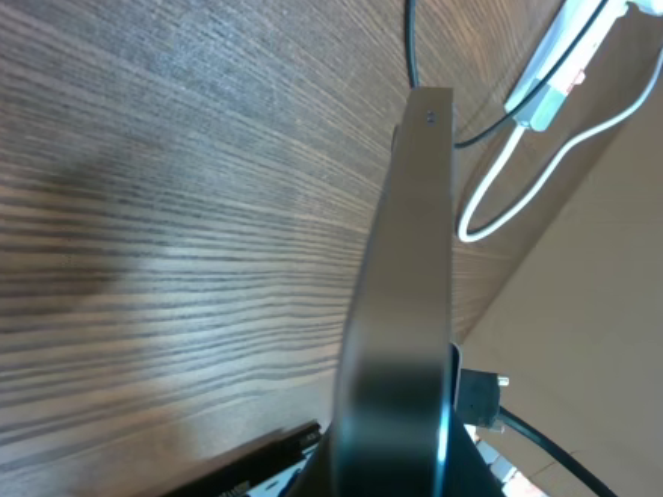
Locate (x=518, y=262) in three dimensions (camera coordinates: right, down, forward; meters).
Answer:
(0.291, 0.021, 0.733)

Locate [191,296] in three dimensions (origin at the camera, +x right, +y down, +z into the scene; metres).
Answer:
(-0.064, 0.023, 0.237)

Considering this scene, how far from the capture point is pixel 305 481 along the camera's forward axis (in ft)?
0.216

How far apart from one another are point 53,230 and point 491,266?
0.538 m

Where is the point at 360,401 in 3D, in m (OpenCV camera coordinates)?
(0.004, 0.019, 0.061)

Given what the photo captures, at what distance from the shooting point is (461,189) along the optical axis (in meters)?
0.386

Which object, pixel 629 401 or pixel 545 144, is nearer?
pixel 545 144

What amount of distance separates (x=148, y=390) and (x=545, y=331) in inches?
24.67

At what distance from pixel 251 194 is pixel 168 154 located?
4.8 centimetres

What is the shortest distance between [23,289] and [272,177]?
3.98 inches

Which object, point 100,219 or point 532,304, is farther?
point 532,304

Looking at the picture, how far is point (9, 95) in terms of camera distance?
0.137 m

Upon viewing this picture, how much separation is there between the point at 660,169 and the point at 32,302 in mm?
753

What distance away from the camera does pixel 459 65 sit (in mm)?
274

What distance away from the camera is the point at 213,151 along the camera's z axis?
7.57 inches

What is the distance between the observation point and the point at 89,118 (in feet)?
0.504

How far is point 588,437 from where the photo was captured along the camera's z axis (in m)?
0.676

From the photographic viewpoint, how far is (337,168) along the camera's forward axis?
25.3 cm

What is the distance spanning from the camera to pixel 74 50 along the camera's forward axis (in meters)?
0.140

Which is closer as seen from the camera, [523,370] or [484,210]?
[484,210]

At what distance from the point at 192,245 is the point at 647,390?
68.9cm

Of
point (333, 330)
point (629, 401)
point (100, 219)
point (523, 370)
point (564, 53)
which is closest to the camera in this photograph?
point (100, 219)

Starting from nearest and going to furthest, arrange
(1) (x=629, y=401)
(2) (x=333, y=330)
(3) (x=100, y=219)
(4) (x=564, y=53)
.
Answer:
(3) (x=100, y=219) → (4) (x=564, y=53) → (2) (x=333, y=330) → (1) (x=629, y=401)
